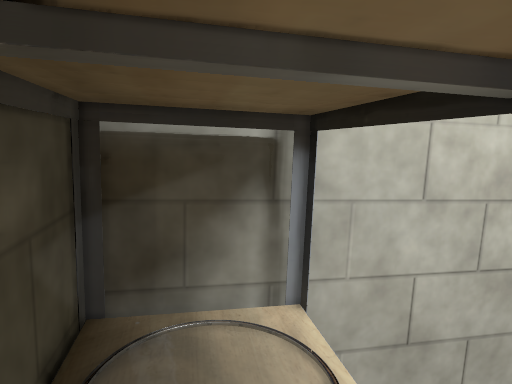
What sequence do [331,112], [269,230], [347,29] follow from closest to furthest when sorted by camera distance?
[347,29] < [331,112] < [269,230]

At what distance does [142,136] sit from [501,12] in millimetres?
628

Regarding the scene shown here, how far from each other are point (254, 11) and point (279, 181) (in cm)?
59.5

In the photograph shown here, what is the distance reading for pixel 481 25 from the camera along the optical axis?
170 mm

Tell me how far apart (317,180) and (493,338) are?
743 millimetres

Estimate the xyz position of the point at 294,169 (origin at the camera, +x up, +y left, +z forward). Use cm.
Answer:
(4.7, -8.1, 69.0)

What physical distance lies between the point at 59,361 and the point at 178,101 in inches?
17.94

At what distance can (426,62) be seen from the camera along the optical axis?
0.696 ft

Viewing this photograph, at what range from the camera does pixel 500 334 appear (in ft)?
3.170

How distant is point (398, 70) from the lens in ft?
0.685

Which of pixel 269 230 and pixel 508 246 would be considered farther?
pixel 508 246

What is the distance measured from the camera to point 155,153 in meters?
0.685

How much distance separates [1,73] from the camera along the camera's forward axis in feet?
1.108

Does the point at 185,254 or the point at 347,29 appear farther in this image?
the point at 185,254

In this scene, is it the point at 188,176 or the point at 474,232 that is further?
the point at 474,232

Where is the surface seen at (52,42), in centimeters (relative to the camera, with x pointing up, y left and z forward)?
(7.6, 10.3, 16.6)

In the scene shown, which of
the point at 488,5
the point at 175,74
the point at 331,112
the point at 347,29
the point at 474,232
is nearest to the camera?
the point at 488,5

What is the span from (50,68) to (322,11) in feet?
0.917

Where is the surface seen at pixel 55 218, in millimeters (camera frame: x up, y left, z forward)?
(-40, 306, 500)

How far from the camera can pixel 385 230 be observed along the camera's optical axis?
0.831 meters

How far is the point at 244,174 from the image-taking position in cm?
73.2

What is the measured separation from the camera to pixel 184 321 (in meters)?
0.647

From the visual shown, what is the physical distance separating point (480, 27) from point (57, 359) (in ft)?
2.124
